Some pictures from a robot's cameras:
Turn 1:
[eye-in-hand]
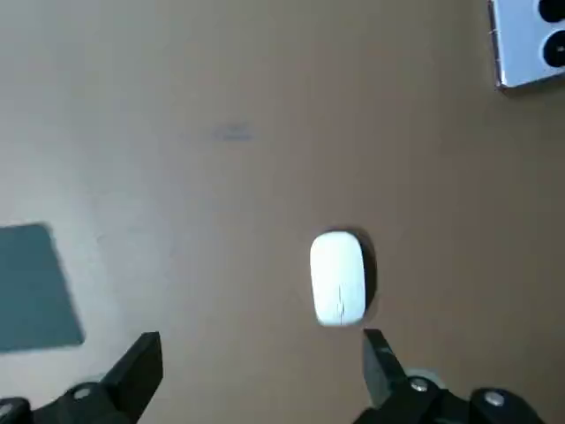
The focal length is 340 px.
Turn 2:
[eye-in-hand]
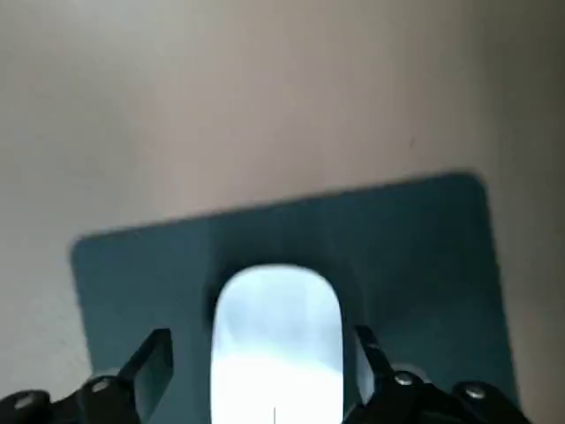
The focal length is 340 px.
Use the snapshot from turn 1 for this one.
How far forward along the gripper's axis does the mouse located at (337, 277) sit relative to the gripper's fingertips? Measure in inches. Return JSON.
{"answer_in": 8.8}
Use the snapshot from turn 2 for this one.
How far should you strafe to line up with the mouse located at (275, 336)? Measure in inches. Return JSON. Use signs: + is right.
{"right_in": 0.2}
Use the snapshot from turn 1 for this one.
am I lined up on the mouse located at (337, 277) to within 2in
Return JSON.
{"answer": false}
